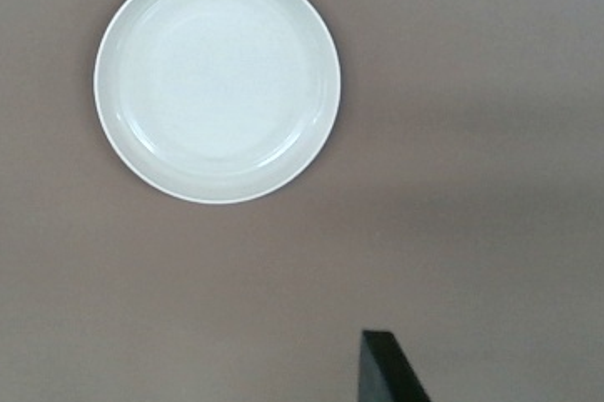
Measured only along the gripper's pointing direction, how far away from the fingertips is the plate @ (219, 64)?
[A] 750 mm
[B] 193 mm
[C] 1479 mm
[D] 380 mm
D
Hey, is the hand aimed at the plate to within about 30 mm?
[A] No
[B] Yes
A
